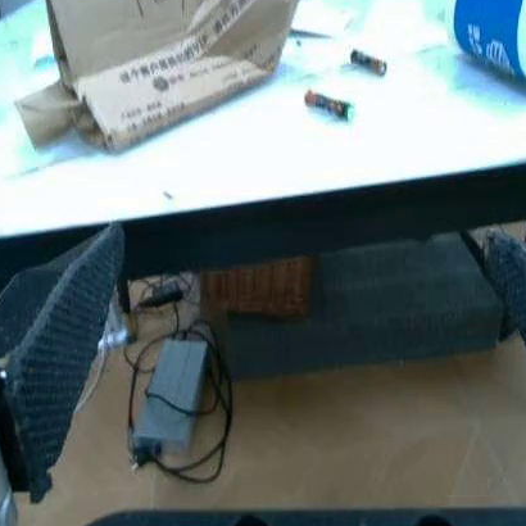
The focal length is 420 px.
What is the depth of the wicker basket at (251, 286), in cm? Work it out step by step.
True span ≈ 29.3 cm
Endpoints: (202, 286), (309, 286)
Apparent span = 309 - 202 = 107 px
Distance from the camera = focal length * true span / apparent span = 420 * 29.3 / 107 = 115.0 cm
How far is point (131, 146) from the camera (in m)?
0.309
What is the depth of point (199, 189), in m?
0.260
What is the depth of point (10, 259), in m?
0.252
